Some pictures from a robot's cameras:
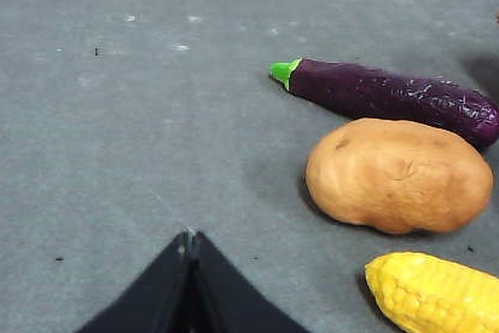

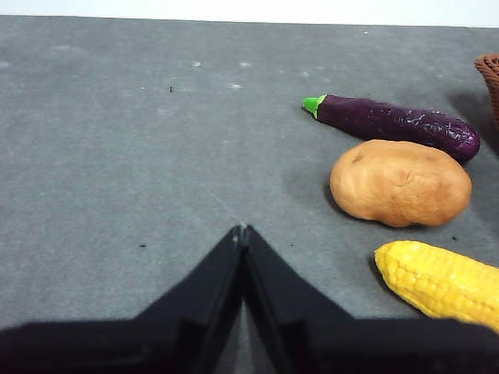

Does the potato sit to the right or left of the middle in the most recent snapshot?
Right.
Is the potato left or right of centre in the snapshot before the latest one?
Right.
